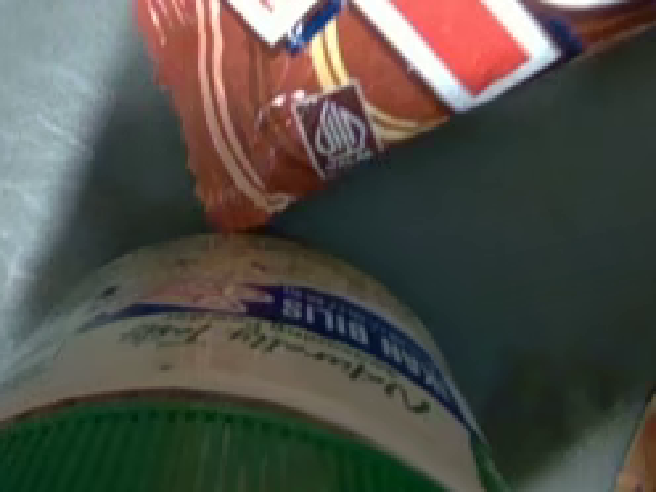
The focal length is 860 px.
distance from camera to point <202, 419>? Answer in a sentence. The camera sees point <202, 419> at a depth of 65 millimetres.
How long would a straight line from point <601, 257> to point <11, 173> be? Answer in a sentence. distance from point <601, 257> to point <11, 173> is roughly 84 millimetres
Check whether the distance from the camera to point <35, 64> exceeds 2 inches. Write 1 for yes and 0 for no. 1
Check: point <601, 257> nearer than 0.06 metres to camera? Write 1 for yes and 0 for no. 0
